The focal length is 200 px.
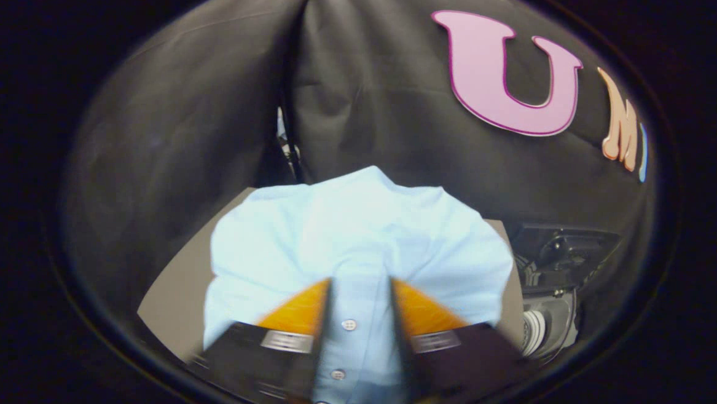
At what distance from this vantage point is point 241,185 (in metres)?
0.288

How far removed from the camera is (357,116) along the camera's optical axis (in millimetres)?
340

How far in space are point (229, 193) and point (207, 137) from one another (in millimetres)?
108

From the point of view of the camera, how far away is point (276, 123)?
322mm

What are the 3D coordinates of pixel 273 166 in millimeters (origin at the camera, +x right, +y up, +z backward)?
(-158, 76, -347)

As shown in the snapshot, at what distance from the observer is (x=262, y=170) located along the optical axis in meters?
0.324

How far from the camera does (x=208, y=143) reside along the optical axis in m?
0.208

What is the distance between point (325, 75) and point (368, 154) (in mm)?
198

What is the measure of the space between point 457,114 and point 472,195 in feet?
0.659

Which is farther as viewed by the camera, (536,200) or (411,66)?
(536,200)

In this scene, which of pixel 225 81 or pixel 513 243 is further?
pixel 513 243

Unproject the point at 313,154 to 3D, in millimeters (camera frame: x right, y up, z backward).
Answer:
(-94, 111, -396)

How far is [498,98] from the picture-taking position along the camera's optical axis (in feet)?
0.755

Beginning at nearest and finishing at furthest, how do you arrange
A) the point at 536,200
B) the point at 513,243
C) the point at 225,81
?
1. the point at 225,81
2. the point at 536,200
3. the point at 513,243

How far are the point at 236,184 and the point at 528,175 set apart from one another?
54.2 cm

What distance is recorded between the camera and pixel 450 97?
269 mm

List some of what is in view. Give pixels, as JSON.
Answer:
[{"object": "table", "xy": [171, 296]}]

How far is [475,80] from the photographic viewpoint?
0.226 meters
